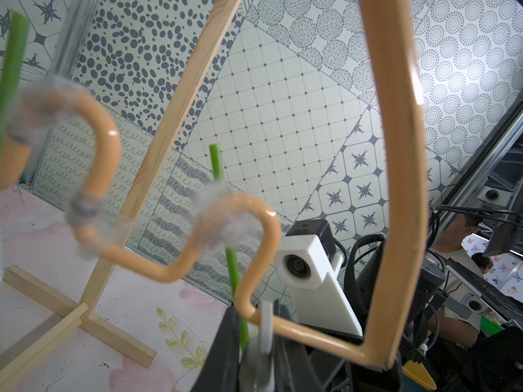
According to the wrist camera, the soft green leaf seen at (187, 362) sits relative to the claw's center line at 36.1 centimetres down.
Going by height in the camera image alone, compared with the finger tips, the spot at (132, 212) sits higher.
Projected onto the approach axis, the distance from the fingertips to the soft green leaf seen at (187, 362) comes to 17.5 centimetres.
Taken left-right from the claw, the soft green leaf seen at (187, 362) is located 12.5 centimetres to the left.
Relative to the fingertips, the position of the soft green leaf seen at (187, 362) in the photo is lower.
